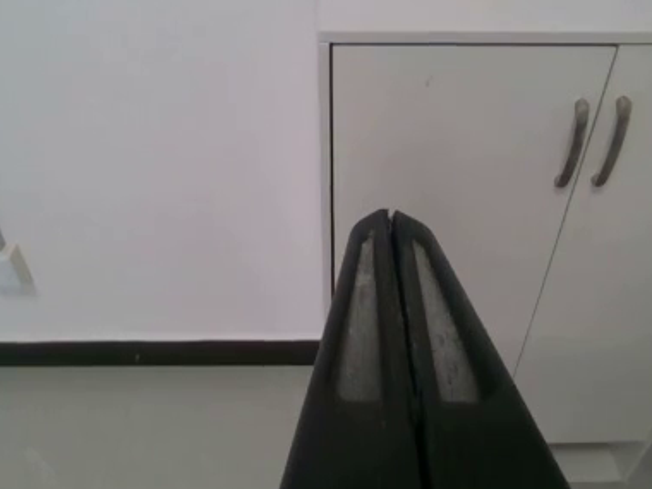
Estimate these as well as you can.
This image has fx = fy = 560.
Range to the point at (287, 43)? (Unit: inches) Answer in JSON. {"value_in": 32.9}
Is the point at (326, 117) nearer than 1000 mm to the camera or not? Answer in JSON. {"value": true}
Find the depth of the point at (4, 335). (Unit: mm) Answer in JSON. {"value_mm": 1238}
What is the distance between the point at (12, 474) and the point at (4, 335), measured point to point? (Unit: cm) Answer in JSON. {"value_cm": 30.0}
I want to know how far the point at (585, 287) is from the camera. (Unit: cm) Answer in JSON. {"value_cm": 72.9}
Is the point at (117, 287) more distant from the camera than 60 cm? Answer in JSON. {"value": true}
